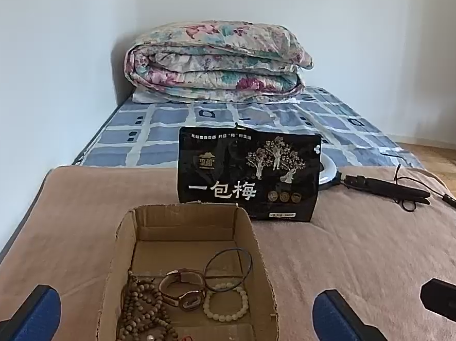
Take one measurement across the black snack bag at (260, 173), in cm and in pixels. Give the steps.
Actual span ≈ 23.6 cm
Opposite edges: (177, 165), (318, 180)
Span in pixels = √((318 - 177)² + (180 - 165)²) = 142 px
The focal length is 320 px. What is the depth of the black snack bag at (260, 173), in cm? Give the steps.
Distance = focal length · actual span / span in pixels = 320 · 23.6 / 142 = 53.2 cm
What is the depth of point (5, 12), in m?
0.41
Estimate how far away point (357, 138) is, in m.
0.93
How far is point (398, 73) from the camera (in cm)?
151.2
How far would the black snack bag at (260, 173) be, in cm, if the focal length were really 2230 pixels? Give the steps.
Distance = focal length · actual span / span in pixels = 2230 · 23.6 / 142 = 370.6 cm
